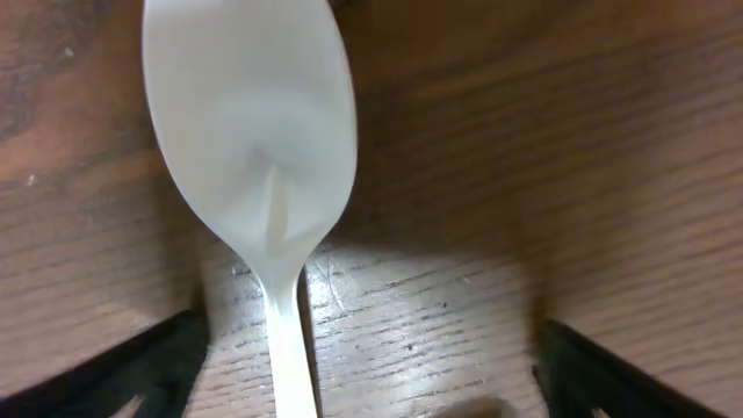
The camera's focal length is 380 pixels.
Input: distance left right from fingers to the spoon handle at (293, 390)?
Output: Estimate: 2.0 centimeters to the left.
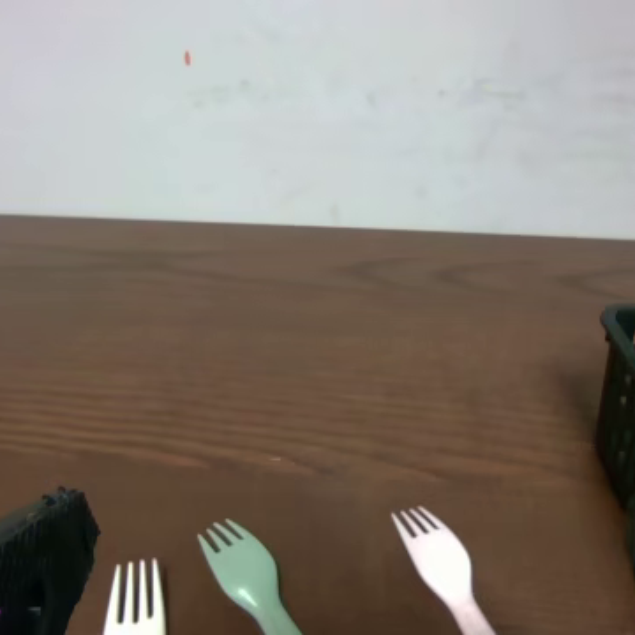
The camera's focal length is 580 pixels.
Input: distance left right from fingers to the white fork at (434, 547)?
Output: Estimate: 3.8 centimeters to the right.
